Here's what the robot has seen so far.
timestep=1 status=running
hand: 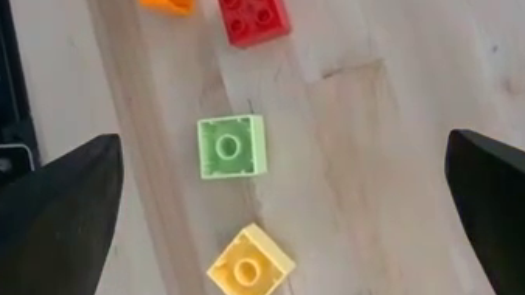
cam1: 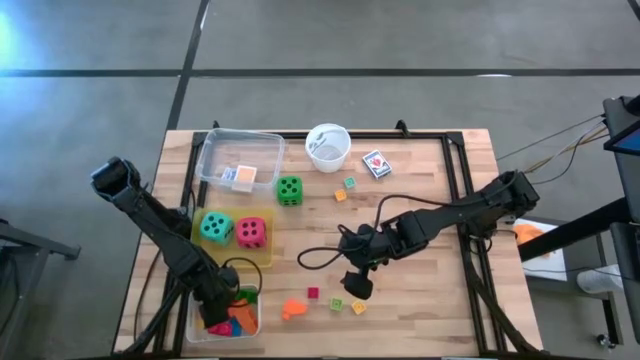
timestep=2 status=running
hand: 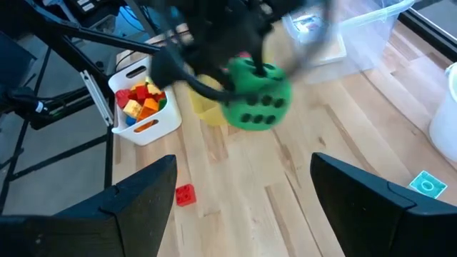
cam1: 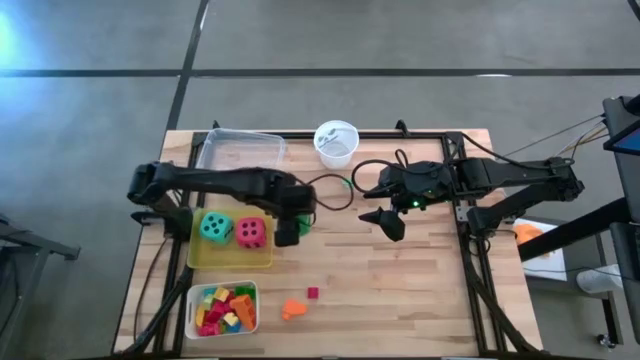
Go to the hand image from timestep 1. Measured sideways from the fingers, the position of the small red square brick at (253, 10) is 0.3 inches to the left.
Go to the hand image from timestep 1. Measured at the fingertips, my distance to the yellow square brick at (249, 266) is 6.8 inches.
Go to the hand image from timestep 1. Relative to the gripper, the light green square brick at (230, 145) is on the left.
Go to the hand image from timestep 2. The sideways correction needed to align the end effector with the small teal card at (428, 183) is 10.7 inches to the right.
